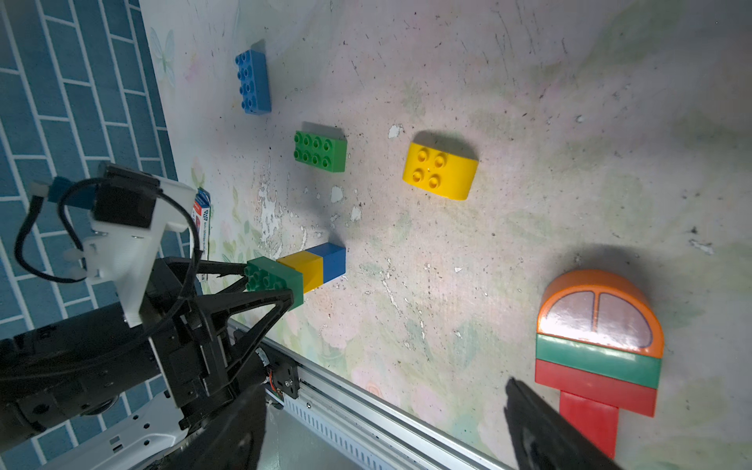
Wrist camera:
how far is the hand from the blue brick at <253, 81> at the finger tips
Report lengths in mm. 375
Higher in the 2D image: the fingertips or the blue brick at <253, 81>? the blue brick at <253, 81>
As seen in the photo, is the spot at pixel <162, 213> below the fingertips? no
